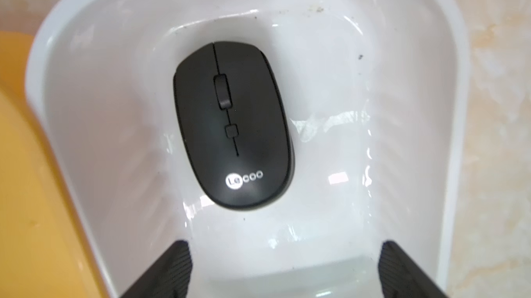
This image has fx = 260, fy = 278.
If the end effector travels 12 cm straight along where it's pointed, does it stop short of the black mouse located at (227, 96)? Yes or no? no
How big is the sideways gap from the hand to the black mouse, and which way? left: 3.1 cm
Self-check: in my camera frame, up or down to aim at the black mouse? up
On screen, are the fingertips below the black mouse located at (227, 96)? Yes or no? yes
